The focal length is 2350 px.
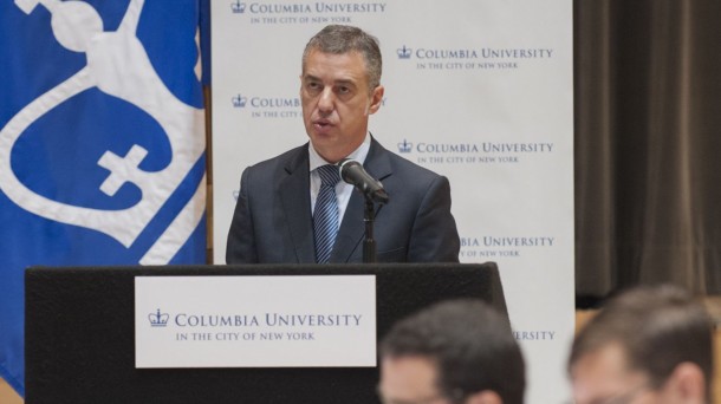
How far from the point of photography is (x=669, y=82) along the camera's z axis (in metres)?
14.6

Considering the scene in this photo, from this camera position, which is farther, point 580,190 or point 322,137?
point 580,190

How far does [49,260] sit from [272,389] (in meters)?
6.41

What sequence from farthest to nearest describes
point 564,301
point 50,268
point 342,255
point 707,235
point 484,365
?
point 707,235, point 564,301, point 342,255, point 50,268, point 484,365

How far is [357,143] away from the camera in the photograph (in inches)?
329

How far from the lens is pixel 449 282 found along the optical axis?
6160 mm

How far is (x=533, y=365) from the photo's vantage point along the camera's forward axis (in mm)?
12031

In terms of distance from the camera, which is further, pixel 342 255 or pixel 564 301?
pixel 564 301

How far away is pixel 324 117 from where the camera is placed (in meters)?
8.20

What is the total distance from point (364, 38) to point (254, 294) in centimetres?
239

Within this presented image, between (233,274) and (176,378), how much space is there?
0.32 m

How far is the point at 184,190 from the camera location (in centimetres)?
1233

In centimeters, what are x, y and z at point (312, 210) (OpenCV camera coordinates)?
(-16, 3, 807)

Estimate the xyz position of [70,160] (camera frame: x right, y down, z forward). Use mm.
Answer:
(-1517, -219, 12281)

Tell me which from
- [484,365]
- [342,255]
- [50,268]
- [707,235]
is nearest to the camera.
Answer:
[484,365]

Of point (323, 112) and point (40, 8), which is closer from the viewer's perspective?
point (323, 112)

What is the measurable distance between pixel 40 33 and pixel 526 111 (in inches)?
101

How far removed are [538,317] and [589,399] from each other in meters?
8.58

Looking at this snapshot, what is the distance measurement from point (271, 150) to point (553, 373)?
73.3 inches

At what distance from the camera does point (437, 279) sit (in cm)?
617

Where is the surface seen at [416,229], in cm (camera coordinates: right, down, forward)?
(19, 9, 785)

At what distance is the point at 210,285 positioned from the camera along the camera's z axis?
6.10 metres

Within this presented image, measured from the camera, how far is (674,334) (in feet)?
11.9
